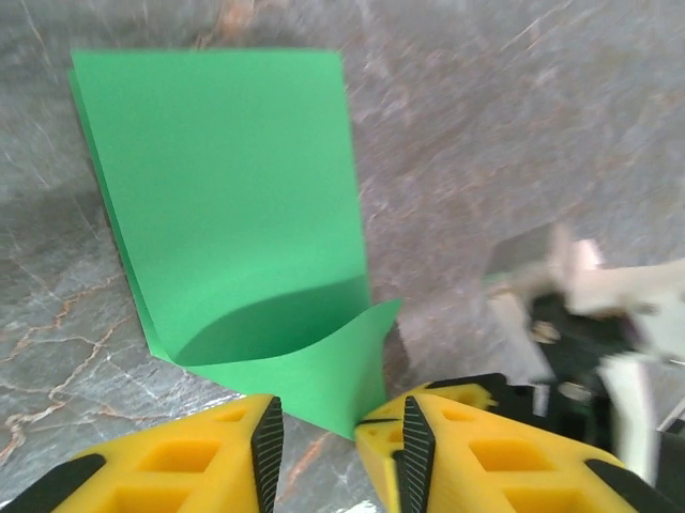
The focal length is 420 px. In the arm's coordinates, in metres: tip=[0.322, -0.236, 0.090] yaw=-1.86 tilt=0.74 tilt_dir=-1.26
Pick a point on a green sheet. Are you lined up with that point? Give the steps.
Green sheet: pixel (222, 149)
Spot straight below the gripper: (222, 343)
Offset right in the image: about 0.003 m
Offset up in the image: about 0.071 m
Image right, in the arm's axes = (cos(yaw), sin(yaw)) = (cos(-1.86), sin(-1.86)) = (-0.285, -0.958)
Image up, in the arm's axes = (-sin(yaw), cos(yaw)) = (0.958, -0.285)
Move = offset right * image right + offset up * image up = 0.003 * (-0.285, -0.958) + 0.071 * (0.958, -0.285) = (0.067, -0.023) m
New position = tip + move = (0.322, -0.236) + (0.067, -0.023) = (0.389, -0.259) m
Length of the move = sqrt(0.067^2 + (-0.023)^2) = 0.071 m
Lined up (within 0.02 m)? 0.071 >= 0.02, so no
